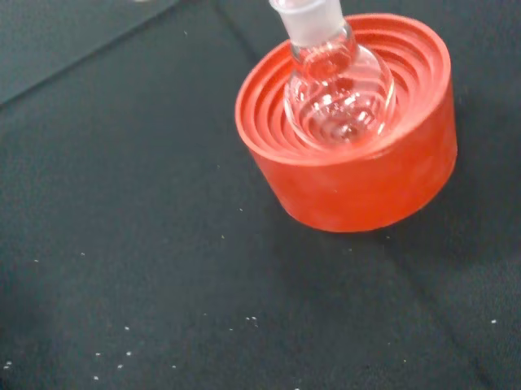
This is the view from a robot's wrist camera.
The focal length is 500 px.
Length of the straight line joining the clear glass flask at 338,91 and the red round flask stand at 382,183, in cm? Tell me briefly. Looks like 4.3 cm.
